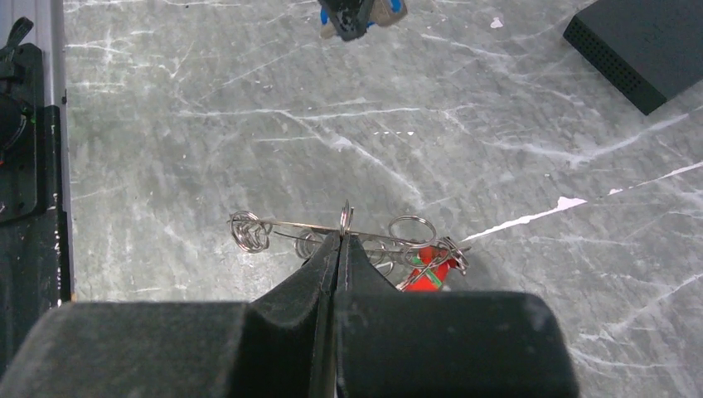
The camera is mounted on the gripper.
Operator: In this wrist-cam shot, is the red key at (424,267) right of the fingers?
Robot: yes
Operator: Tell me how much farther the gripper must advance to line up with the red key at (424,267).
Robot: Close to 55 millimetres.
